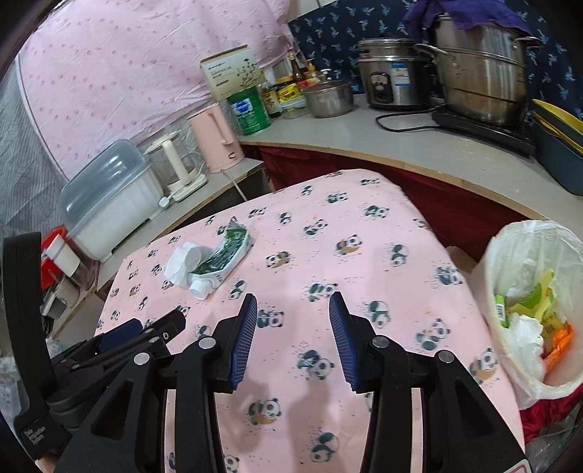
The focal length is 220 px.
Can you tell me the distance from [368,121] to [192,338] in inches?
26.41

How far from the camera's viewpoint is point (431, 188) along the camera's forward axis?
1.426 ft

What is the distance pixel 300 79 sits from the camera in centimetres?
87.6

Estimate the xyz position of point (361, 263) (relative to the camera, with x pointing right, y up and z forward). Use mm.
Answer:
(85, -24, 273)

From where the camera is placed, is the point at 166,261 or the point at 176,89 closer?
the point at 166,261

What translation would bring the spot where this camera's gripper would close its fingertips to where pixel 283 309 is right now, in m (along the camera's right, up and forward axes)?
(-0.012, -0.041, 0.136)

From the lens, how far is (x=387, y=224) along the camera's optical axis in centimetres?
29.8

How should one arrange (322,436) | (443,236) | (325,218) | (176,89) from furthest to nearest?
(176,89), (443,236), (325,218), (322,436)

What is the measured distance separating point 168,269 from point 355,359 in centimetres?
40.8

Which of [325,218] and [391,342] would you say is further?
[325,218]

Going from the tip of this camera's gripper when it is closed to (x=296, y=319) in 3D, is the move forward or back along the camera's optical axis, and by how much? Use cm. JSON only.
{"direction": "forward", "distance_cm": 12.0}

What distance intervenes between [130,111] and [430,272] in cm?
103.7

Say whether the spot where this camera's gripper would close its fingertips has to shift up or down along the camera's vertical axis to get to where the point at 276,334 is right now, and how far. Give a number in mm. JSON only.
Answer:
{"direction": "down", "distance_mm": 66}

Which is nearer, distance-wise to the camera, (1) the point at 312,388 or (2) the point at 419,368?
(2) the point at 419,368

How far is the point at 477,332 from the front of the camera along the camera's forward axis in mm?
155

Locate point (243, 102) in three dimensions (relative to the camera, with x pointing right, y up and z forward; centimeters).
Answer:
(-18.7, 53.8, 71.5)

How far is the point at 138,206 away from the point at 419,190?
0.827 m

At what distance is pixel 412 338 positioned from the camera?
185 millimetres

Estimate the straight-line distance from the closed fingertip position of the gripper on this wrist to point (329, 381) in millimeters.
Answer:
115

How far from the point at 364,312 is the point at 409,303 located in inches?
1.99

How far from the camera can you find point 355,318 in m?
0.096

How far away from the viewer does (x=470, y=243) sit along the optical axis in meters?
0.435

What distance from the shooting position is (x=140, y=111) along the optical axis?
2.050ft

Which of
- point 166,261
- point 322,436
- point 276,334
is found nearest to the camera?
point 322,436

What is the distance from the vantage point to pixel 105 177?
53.3 cm

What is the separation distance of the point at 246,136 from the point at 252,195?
286mm

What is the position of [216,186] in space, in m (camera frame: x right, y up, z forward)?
(-0.247, 0.187, 0.685)
